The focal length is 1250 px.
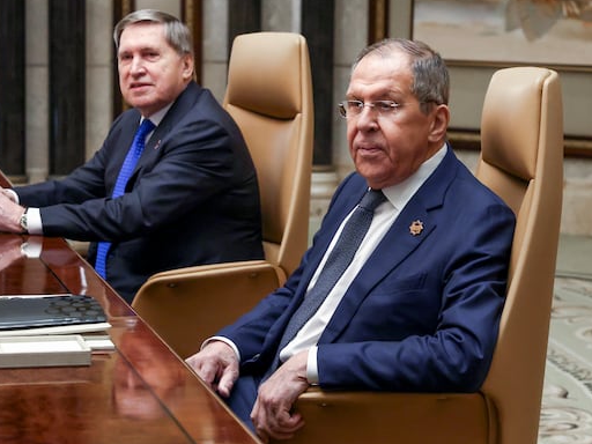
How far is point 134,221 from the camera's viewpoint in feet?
12.4

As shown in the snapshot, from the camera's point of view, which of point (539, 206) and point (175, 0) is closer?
point (539, 206)

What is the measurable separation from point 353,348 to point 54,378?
2.35ft

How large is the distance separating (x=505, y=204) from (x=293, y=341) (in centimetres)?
57

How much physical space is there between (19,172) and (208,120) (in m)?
4.32

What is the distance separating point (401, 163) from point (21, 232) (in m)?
1.36

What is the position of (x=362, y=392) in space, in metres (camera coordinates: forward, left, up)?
(2.47, -0.13, -0.34)

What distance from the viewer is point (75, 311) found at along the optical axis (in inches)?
92.4

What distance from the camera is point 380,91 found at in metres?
2.71

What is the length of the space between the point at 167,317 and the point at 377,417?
135 centimetres

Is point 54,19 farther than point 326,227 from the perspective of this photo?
Yes

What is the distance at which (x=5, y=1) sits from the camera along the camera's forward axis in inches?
307

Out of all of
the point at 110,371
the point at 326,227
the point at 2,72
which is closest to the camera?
the point at 110,371

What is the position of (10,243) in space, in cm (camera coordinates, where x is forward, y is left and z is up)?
(340, 78, -6)

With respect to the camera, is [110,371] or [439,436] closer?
[110,371]

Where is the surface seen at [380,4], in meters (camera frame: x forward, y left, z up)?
(8.23, -0.56, 1.43)

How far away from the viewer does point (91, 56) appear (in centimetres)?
820

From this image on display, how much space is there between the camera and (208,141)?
13.0 ft

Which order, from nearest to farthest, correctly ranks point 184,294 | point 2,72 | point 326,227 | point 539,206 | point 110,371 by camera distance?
1. point 110,371
2. point 539,206
3. point 326,227
4. point 184,294
5. point 2,72

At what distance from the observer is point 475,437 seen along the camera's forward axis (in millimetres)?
2525

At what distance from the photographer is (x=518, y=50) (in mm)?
7999

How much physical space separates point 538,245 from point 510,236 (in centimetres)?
10

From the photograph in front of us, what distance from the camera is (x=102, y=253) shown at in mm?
4088
